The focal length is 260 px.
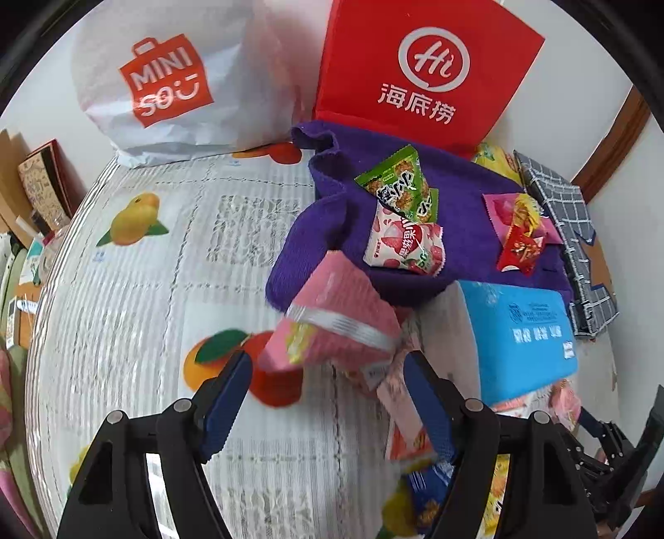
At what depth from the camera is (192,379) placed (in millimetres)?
145

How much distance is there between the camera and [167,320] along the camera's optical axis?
159 mm

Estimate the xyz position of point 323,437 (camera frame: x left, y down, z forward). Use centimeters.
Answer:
(0.3, 9.6, 14.6)

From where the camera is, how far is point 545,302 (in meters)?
0.160

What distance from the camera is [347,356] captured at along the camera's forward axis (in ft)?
0.418

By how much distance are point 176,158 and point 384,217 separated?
24.4cm

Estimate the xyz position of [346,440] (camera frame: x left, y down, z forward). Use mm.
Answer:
(-12, 100, 147)

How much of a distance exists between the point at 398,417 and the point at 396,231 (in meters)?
0.145

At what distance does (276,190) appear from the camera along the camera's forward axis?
9.19 inches

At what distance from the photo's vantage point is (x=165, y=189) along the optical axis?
211 millimetres

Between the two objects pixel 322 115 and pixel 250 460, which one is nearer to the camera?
pixel 250 460

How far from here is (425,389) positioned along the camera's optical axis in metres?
0.086

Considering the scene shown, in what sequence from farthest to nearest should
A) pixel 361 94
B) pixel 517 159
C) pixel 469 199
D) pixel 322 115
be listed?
pixel 517 159 > pixel 469 199 > pixel 322 115 > pixel 361 94

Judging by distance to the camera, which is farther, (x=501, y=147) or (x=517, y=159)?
(x=501, y=147)

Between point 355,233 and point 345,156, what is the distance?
0.375 ft

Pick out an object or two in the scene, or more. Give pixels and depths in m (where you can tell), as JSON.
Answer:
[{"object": "blurred pink wafer packet", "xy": [336, 324], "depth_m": 0.125}, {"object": "red Haidilao bag", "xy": [428, 71]}, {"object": "purple cloth", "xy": [332, 199], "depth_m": 0.182}, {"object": "green packet", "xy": [399, 183], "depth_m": 0.217}, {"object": "strawberry packet", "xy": [405, 247], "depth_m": 0.197}]

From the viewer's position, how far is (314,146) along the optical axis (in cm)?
26.2

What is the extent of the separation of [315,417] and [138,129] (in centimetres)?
31.9
